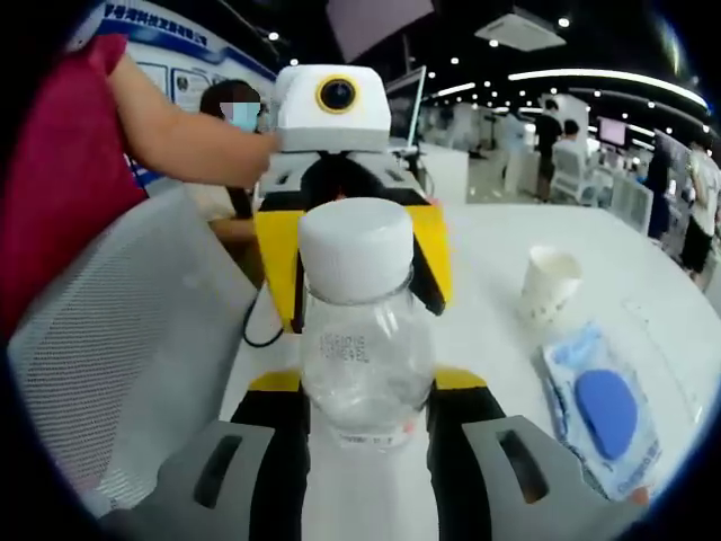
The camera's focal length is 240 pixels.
Could you figure out which of the open laptop located at (394, 107) and the spot at (246, 374) is farther away?
=> The open laptop located at (394, 107).
Could you figure out which of the white paper cup located at (549, 282) and the spot at (490, 449) is farther away?
=> The white paper cup located at (549, 282).
Could you figure out which of the spot at (168, 264) and the spot at (223, 444) is farther away?
=> The spot at (168, 264).
Could you figure out which of the spot at (318, 344) and the spot at (279, 140) is farther away?
=> The spot at (279, 140).
Checking: how far is the spot at (492, 221) from my camera right now (cm)?
=> 49.4cm.
Using depth, how far is the white paper cup located at (549, 282) from the open laptop located at (394, 107) (cm)?
=> 70.0cm.
Checking: how far is the spot at (223, 444) from the spot at (279, 140) (cm)?
=> 16.5cm.
How much distance lies between the spot at (246, 374) and the spot at (490, 449), point to point (cm)?
=> 23.4cm.
